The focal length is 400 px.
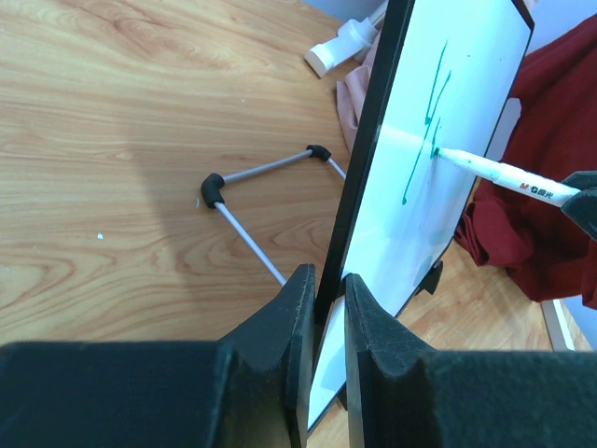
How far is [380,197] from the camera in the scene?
0.135m

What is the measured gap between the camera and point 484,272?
1.677 ft

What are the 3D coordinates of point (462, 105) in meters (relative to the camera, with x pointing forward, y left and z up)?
(0.188, -0.079, 0.057)

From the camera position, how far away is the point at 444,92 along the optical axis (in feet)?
0.501

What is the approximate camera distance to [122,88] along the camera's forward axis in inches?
10.15

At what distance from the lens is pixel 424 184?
0.185 meters

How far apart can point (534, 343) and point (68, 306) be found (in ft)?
1.766

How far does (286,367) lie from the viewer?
0.219 ft

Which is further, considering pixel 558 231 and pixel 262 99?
pixel 558 231

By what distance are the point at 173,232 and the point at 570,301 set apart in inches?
32.55

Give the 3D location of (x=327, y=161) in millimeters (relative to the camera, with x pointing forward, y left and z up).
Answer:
(380, -28, 59)

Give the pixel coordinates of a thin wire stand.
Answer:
(248, 239)

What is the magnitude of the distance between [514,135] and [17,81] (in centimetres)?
73.4

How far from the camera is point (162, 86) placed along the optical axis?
0.927 ft

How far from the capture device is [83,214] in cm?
20.1

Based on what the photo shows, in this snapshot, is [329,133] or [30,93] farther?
[329,133]

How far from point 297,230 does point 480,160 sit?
15.3 cm

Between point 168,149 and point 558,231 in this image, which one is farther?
point 558,231
